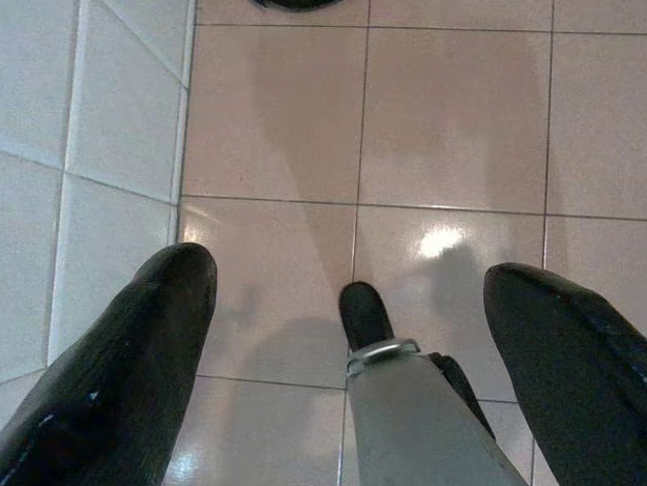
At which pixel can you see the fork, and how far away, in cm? No fork visible
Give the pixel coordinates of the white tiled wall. (75,172)
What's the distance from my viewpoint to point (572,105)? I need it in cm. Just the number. 61.6
